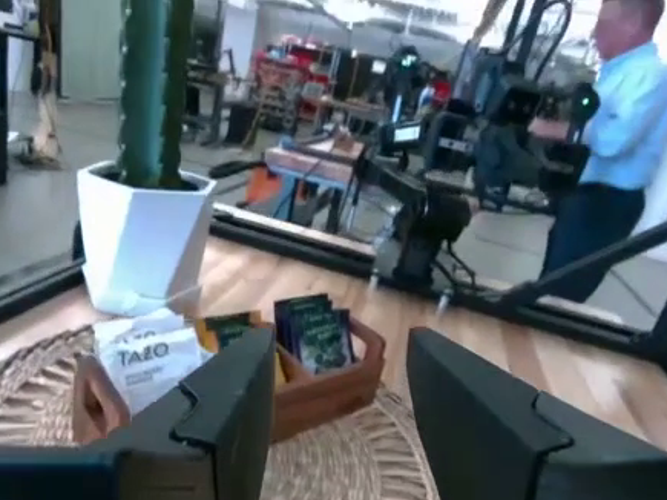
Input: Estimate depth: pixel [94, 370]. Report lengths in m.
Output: 0.311
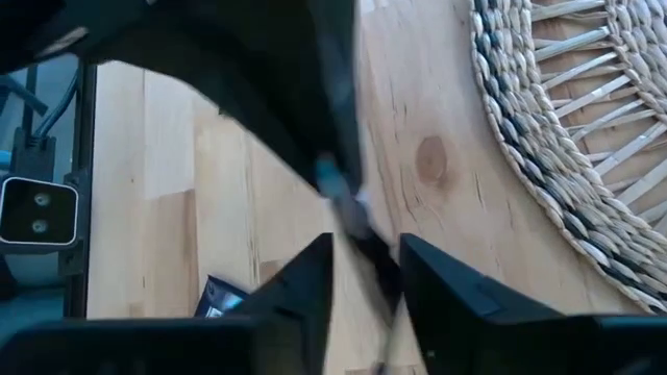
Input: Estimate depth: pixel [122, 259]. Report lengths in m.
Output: 0.231
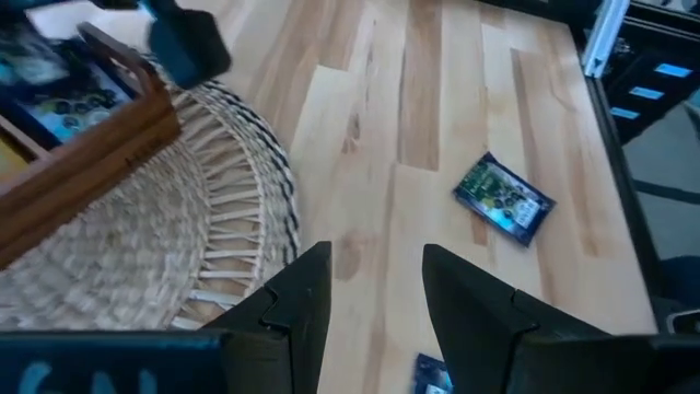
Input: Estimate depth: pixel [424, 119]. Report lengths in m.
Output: 0.346
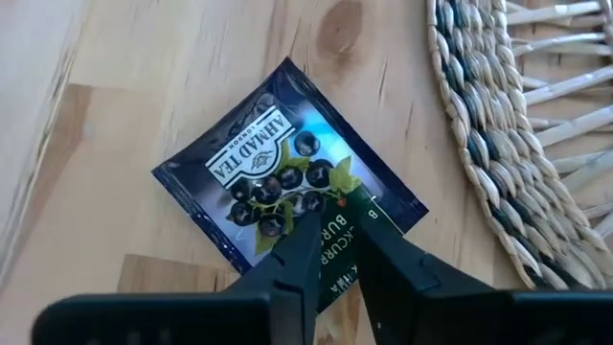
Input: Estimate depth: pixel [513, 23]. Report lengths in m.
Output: 0.105
